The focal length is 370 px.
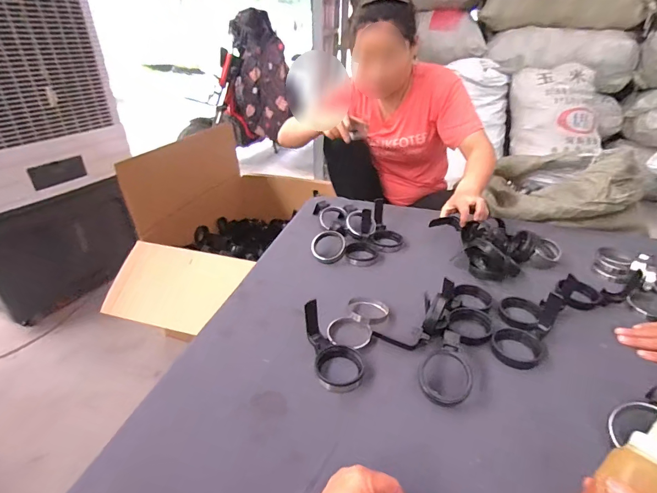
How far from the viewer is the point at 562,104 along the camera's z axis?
1.811m

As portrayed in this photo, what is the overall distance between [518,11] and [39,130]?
7.923ft

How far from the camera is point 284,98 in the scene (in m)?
2.344

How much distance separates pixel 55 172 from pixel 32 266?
325 mm

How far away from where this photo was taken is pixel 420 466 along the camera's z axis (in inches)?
16.38

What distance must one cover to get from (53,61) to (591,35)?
2548 millimetres

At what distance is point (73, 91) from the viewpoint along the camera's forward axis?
1167 millimetres

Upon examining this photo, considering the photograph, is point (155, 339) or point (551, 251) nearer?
point (551, 251)

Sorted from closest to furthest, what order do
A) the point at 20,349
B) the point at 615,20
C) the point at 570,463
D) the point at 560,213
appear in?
1. the point at 570,463
2. the point at 560,213
3. the point at 20,349
4. the point at 615,20

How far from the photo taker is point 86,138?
120.4cm

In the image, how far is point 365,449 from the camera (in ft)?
1.430

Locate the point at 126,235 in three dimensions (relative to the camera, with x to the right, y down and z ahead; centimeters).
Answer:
(-79.9, -4.5, 144.4)

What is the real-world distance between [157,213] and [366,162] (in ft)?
2.260

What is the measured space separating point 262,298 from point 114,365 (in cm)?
82.4

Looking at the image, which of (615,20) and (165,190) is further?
(615,20)

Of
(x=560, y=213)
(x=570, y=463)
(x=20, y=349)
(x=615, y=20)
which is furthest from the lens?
(x=615, y=20)

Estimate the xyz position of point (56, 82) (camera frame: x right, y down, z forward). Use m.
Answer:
(-0.834, -0.503, 1.122)

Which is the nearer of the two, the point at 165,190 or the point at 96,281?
the point at 165,190

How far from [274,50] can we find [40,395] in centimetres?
201.7

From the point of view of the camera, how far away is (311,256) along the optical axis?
0.778 metres

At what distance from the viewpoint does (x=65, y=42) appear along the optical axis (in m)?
1.118

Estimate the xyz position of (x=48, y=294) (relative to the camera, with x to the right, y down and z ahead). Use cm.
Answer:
(-98.1, 16.7, 128.1)

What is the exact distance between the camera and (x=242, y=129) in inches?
100.37
